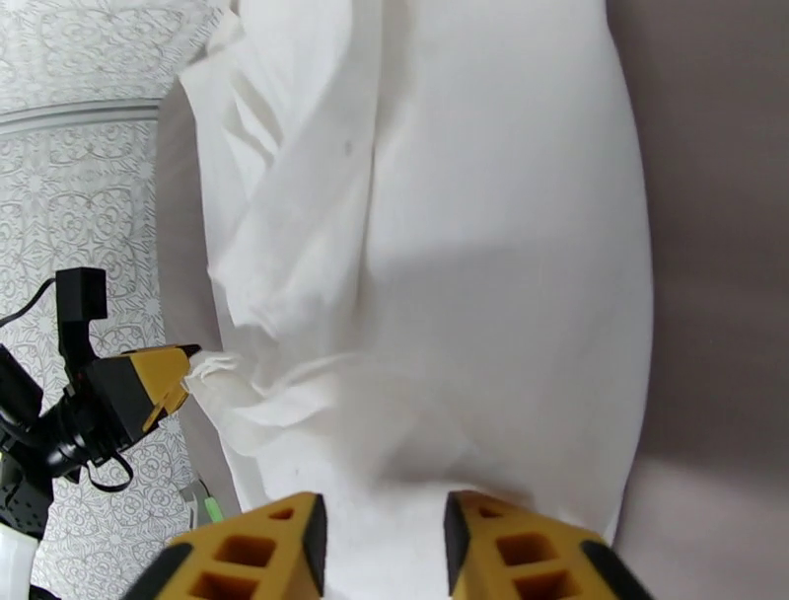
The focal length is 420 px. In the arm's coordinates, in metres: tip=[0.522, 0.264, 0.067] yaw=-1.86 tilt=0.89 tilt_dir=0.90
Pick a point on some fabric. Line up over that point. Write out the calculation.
Fabric: pixel (491, 301)
Going straight down, the gripper lands at: (505, 449)
Error right in the picture ≈ -0.010 m
Error up in the picture ≈ 0.044 m
Picture right, in the arm's axes = (cos(yaw), sin(yaw)) = (cos(-1.86), sin(-1.86)) = (-0.285, -0.958)
Picture up, in the arm's axes = (-sin(yaw), cos(yaw)) = (0.958, -0.285)
Move = error right * picture right + error up * picture up = -0.010 * (-0.285, -0.958) + 0.044 * (0.958, -0.285) = (0.045, -0.003) m
New position = tip + move = (0.522, 0.264) + (0.045, -0.003) = (0.567, 0.261) m
Length of the move = sqrt(0.045^2 + (-0.003)^2) = 0.045 m
Already lined up (within 0.02 m)? 0.045 >= 0.02, so no
